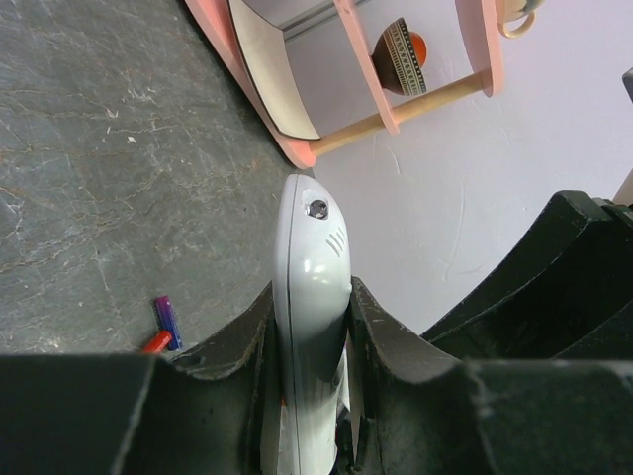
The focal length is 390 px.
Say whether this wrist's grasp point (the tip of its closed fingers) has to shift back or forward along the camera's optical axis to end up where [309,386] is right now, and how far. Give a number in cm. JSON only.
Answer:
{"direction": "back", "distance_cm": 4.6}

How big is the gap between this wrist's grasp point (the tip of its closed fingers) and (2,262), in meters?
0.184

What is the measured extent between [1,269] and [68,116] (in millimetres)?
129

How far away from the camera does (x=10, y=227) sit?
220 mm

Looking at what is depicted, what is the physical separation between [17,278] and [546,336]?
0.888 ft

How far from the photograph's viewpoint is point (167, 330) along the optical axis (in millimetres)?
299

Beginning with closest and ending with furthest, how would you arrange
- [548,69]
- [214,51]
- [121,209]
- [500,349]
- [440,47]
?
1. [500,349]
2. [121,209]
3. [214,51]
4. [548,69]
5. [440,47]

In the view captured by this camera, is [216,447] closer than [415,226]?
Yes

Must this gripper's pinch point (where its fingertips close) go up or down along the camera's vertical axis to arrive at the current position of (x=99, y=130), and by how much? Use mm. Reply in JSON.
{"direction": "up", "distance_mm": 105}

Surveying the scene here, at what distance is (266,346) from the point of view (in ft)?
0.296

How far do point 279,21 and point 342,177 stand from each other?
353 millimetres

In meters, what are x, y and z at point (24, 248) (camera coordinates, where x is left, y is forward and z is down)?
(0.174, 0.223, 0.006)

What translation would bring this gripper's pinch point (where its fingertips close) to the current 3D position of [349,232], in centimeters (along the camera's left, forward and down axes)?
(-5.9, 67.2, -3.3)

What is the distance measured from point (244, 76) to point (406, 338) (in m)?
0.534

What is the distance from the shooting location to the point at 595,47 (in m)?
0.668

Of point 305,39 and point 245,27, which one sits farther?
point 305,39

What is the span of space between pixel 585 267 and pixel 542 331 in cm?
3.3

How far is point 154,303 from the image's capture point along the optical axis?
0.994 feet

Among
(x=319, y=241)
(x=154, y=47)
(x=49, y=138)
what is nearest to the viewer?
(x=319, y=241)

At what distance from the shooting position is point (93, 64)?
318 mm

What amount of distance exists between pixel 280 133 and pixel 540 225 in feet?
1.508

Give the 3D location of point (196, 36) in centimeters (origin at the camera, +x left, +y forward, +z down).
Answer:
(16.6, 50.4, -26.5)

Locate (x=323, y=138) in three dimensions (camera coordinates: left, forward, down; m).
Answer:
(-0.002, 0.723, -0.187)

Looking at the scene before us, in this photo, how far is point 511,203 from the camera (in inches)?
28.83

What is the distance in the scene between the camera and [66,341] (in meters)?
0.230

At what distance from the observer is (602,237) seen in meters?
0.137

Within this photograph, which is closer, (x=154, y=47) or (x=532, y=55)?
(x=154, y=47)
